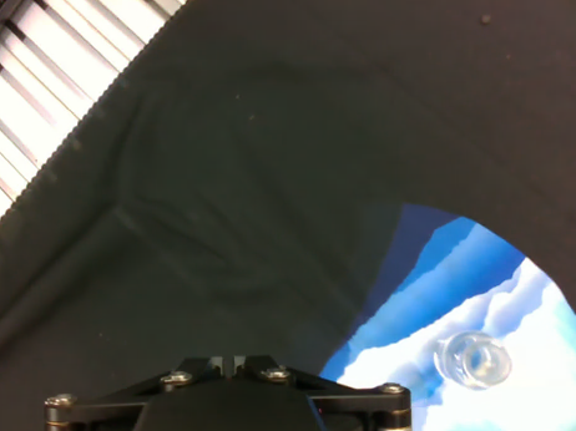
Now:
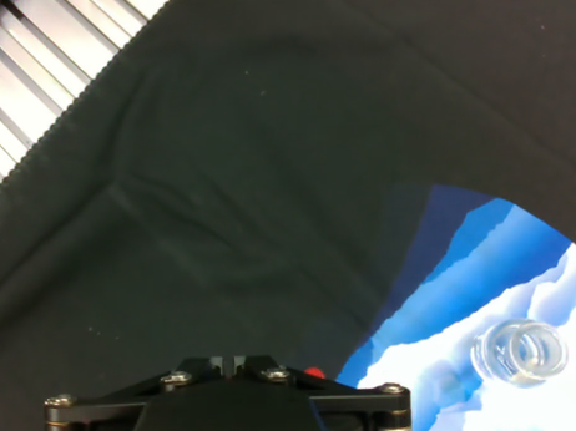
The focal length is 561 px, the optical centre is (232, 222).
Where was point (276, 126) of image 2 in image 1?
[264, 148]
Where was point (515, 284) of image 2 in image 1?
[475, 294]
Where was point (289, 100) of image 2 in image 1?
[277, 124]
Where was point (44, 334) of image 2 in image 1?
[59, 340]
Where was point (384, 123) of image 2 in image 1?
[362, 147]
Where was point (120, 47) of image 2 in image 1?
[119, 71]
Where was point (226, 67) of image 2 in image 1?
[218, 92]
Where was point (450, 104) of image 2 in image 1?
[422, 128]
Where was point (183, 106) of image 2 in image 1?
[180, 129]
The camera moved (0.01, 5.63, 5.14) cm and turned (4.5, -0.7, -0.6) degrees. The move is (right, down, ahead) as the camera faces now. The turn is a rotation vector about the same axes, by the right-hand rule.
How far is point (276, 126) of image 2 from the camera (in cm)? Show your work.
Same point in image 1: (264, 148)
Lens distortion: small
Without the rotation = (264, 148) rotated by (-4.5, 0.7, 0.6) degrees = (271, 193)
Parallax in y = 193 - 126 = 67 px
Pixels from centre = 193 - 222 = -29 px
Depth = (focal length * move down - pixels from centre * move ahead) / parallax = (561 * 5.63 - (-29) * 5.14) / 67 = (3158.43 - (-149.06)) / 67 = 3307.49 / 67 = 49.4 cm
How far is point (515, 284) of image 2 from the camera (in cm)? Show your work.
Same point in image 1: (475, 294)
Lens distortion: small
Without the rotation = (475, 294) rotated by (-4.5, 0.7, 0.6) degrees = (486, 343)
Parallax in y = 343 - 284 = 59 px
Pixels from centre = 343 - 222 = 121 px
Depth = (focal length * move down - pixels from centre * move ahead) / parallax = (561 * 5.63 - 121 * 5.14) / 59 = (3158.43 - 621.94) / 59 = 2536.49 / 59 = 43.0 cm
